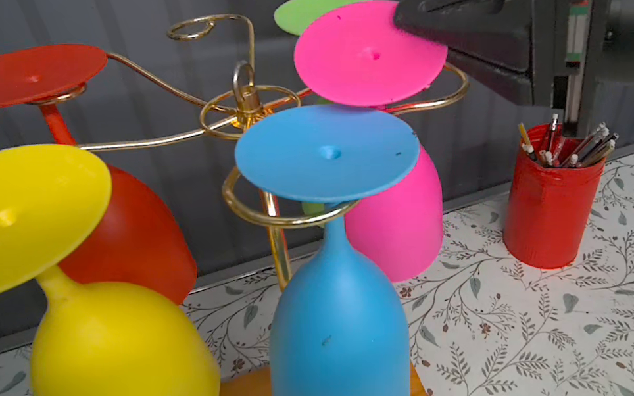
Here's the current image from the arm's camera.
Question: Range to the surface at (109, 19)?
1. 21.6 centimeters
2. 46.0 centimeters
Answer: 2

Question: closer to camera: the surface at (75, 339) or the surface at (565, 223)?
1. the surface at (75, 339)
2. the surface at (565, 223)
Answer: 1

Question: I want to know how far the surface at (458, 133) is from the camera.
1. 31.0 centimeters
2. 64.4 centimeters
Answer: 2

Question: Depth estimate for the surface at (228, 313), please.
1. 21.2 centimeters
2. 12.9 centimeters
3. 57.6 centimeters
4. 35.0 centimeters
Answer: 3

Question: Estimate depth: the surface at (95, 331).
1. 43.1 centimeters
2. 23.6 centimeters
Answer: 2

Question: How far does the surface at (538, 291) lie from the point of view of this shot?
1. 21.1 centimeters
2. 13.3 centimeters
3. 52.7 centimeters
4. 33.3 centimeters
Answer: 3

Question: distance the surface at (75, 339) and the surface at (95, 331)
Answer: 0.8 centimeters.

